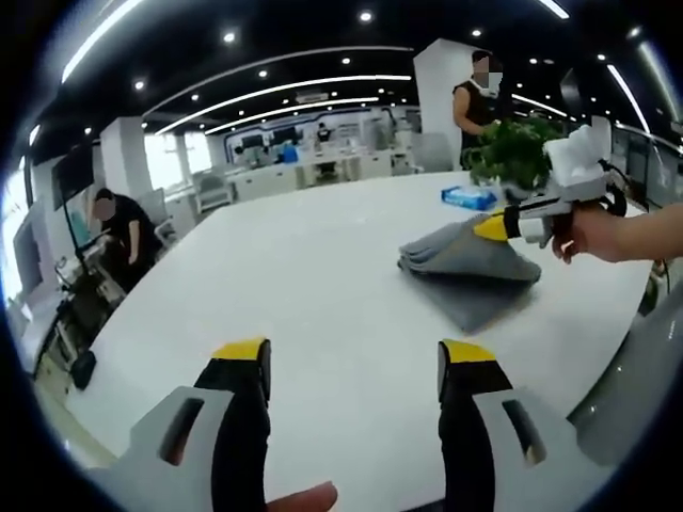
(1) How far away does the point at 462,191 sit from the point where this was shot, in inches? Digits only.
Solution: 26.0
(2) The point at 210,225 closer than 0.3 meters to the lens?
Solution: no
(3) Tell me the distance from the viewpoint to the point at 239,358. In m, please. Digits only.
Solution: 0.080
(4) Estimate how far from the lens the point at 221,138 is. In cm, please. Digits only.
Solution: 511.9
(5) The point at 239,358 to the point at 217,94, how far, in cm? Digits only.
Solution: 542.5
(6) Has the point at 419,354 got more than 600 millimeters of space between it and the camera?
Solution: no
